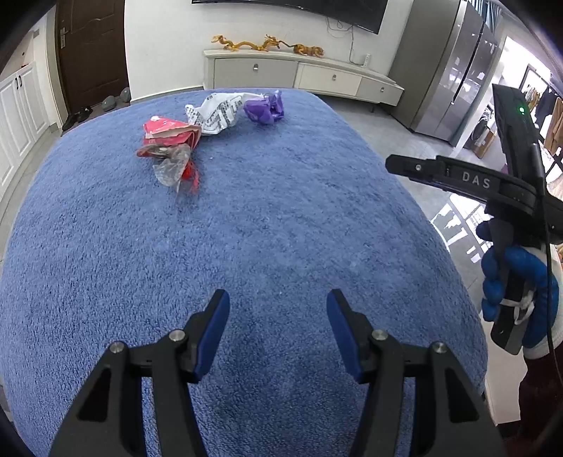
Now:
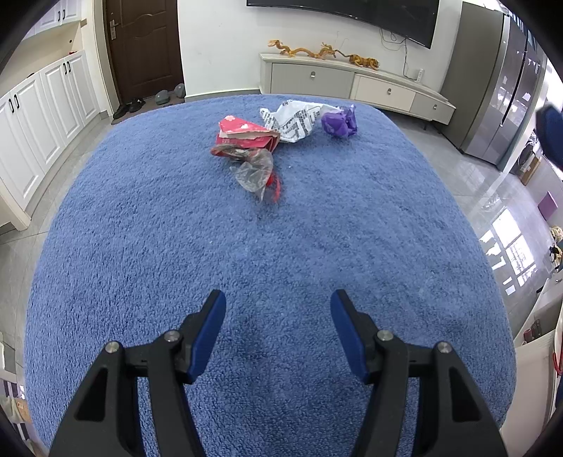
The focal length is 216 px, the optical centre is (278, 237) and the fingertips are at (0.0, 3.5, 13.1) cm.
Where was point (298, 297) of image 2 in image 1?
[217, 282]
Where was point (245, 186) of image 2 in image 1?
[162, 181]
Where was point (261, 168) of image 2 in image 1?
[178, 162]
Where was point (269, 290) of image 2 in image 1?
[190, 278]
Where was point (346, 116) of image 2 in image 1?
[270, 102]
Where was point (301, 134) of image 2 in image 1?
[223, 125]
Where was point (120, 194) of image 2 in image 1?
[62, 206]
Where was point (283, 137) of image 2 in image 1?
[206, 130]
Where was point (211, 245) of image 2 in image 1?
[137, 242]
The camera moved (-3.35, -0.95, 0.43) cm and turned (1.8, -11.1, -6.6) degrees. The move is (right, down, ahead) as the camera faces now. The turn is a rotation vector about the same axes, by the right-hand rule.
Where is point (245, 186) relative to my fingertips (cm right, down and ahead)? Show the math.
In image 1: (162, 181)
Lens distortion: too large to triangulate
Estimated depth ~ 18.1 cm
Right of the camera ~ -2.9 cm
Down from the camera ~ -4.4 cm
From the fingertips = (right, down, depth) - fingertips = (-2.9, -4.4, 18.1) - (0.0, 3.5, 13.1) = (-2.9, -7.9, 5.0) cm
Between the fingers? no
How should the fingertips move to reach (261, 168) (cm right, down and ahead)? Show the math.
In image 1: (178, 162)
Lens distortion: too large to triangulate
Estimated depth ~ 18.7 cm
Right of the camera = (x - centre x) * depth / focal length = (261 - 278) * 18.7 / 216 = -1.5 cm
Down from the camera = (y - centre y) * depth / focal length = (168 - 237) * 18.7 / 216 = -6.0 cm
From the fingertips = (right, down, depth) - fingertips = (-1.5, -6.0, 18.7) - (0.0, 3.5, 13.1) = (-1.5, -9.5, 5.6) cm
Between the fingers? no
